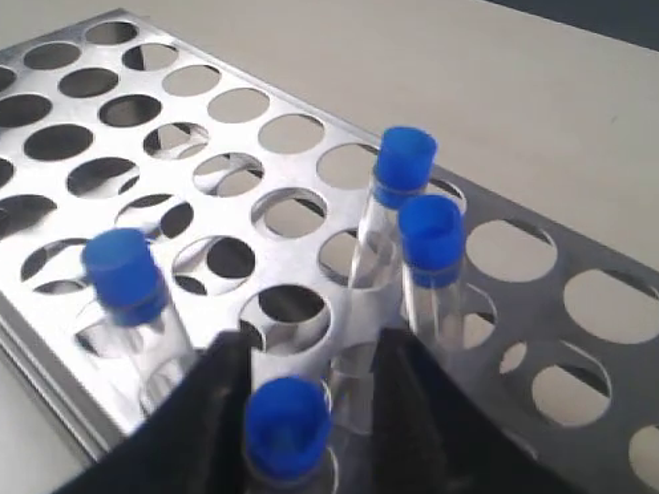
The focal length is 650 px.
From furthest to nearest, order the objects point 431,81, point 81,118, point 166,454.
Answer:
point 431,81 > point 81,118 > point 166,454

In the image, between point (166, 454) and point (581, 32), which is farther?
point (581, 32)

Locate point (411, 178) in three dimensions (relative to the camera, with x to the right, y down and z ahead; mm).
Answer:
(17, -14, 133)

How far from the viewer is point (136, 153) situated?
0.660 feet

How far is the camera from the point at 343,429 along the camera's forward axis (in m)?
0.133

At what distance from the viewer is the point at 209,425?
85 millimetres

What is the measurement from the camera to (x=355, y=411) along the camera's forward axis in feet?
0.446

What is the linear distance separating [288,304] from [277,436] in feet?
0.237

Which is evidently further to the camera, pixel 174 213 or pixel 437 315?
pixel 174 213

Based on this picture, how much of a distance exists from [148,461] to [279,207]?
0.785ft

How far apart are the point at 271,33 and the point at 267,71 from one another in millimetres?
56

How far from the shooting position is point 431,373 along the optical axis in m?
0.101

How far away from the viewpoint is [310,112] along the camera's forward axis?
212 millimetres

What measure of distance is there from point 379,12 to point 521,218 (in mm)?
358

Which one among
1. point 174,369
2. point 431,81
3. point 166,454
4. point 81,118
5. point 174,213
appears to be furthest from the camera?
point 431,81

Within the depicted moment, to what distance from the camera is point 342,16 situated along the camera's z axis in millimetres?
480

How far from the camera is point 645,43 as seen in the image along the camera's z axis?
704 millimetres

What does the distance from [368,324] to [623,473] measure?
5.7 cm

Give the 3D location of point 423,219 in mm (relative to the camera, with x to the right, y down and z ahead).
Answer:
(17, -5, 120)

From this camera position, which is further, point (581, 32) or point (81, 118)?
point (581, 32)

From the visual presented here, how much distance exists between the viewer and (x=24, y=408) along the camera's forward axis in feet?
0.778

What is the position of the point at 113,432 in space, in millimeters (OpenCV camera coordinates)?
(-44, 37, 136)
